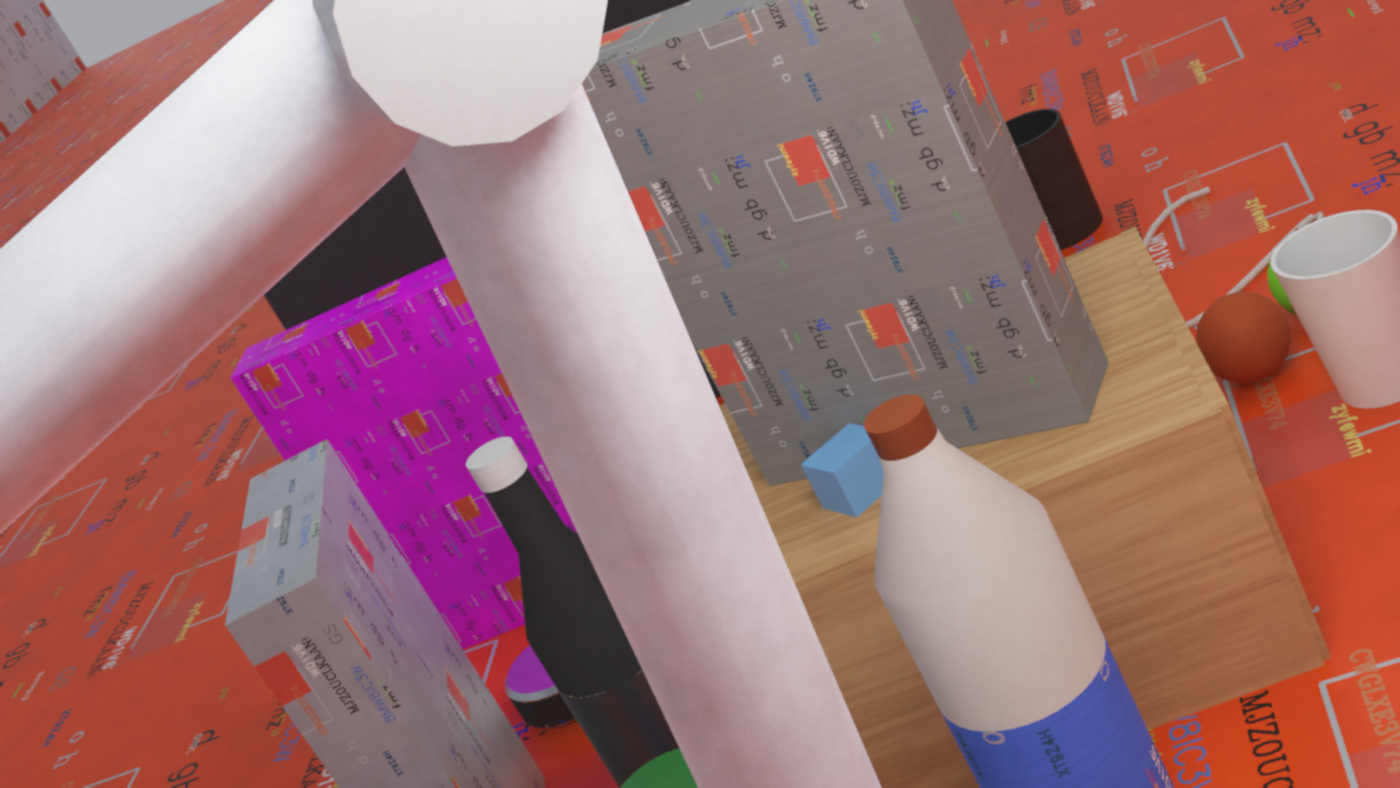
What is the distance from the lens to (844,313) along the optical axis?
1.07 metres

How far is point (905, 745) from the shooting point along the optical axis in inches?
43.37

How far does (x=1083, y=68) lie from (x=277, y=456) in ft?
3.25

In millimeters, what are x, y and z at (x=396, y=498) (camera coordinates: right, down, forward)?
(-239, 82, 1497)

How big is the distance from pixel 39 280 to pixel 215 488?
163.4 cm

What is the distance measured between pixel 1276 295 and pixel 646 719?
1.923 feet

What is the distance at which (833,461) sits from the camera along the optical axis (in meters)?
1.08

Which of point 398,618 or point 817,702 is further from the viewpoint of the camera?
point 398,618

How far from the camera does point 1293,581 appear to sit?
3.455ft

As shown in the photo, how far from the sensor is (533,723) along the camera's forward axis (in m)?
1.39

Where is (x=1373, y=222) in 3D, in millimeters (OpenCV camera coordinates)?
(443, -113, 1251)

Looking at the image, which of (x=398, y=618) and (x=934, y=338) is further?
(x=398, y=618)

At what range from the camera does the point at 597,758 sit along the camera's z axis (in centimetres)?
133.2

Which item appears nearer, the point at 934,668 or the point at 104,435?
the point at 104,435

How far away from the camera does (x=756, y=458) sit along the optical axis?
1152 mm

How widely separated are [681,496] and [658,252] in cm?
45.8

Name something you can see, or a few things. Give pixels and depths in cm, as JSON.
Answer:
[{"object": "ball", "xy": [1244, 337], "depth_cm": 131.7}, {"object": "cup", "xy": [1348, 300], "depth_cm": 121.4}]

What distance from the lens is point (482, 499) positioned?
1495 millimetres
